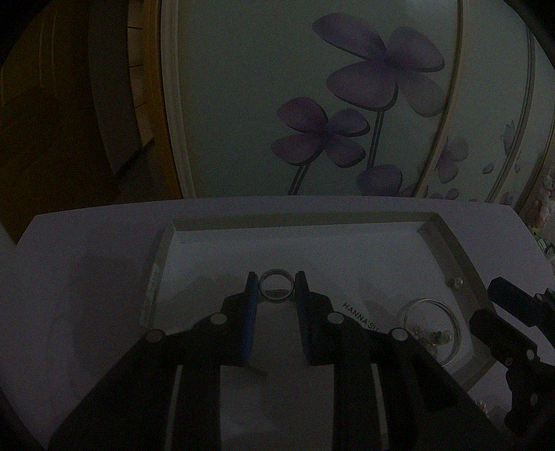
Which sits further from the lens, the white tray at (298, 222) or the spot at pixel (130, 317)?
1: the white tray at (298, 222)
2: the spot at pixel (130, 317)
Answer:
1
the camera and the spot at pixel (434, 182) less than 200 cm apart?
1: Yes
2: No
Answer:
1
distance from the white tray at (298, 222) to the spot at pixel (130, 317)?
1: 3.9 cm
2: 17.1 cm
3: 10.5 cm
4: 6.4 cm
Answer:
2
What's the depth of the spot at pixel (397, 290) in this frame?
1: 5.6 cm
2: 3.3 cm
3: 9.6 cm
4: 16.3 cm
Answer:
4
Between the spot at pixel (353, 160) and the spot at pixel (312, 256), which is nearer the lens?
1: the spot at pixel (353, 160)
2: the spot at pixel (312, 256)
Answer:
2
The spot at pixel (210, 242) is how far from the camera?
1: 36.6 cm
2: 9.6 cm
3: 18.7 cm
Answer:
3
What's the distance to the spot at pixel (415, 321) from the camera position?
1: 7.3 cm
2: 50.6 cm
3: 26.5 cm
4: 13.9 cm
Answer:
4
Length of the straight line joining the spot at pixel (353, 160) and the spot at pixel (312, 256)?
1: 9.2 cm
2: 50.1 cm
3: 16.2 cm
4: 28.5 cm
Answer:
2
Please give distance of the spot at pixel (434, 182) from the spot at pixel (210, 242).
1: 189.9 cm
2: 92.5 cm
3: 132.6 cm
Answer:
2
